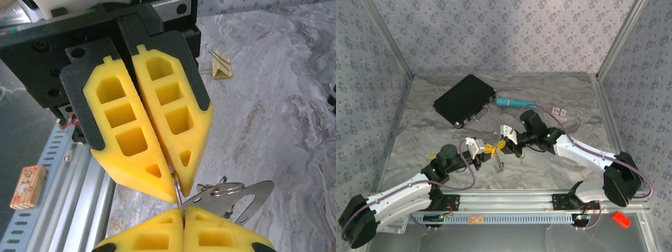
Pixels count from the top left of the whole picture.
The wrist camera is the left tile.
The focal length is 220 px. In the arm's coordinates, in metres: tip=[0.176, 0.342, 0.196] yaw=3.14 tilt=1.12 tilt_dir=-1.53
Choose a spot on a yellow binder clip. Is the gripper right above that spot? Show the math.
Yellow binder clip: pixel (221, 67)
Going straight down, the gripper lands at: (183, 219)
Gap right in the picture ~ 0.059 m
Gap up in the picture ~ 0.316 m
Picture right, in the arm's axes = (cos(yaw), sin(yaw)) = (cos(3.14), sin(3.14)) = (-1.000, 0.002)
Picture up, in the arm's axes = (-sin(yaw), cos(yaw)) = (-0.002, -1.000)
Move = gap right * picture right + gap up * picture up = 0.059 * (-1.000, 0.002) + 0.316 * (-0.002, -1.000) = (-0.060, -0.316) m
Goal = tip + move = (0.176, 0.342) + (-0.060, -0.316) = (0.116, 0.026) m
Length of the move = sqrt((-0.060)**2 + (-0.316)**2) = 0.322 m
Lined up (within 0.02 m)? 0.322 >= 0.02, so no
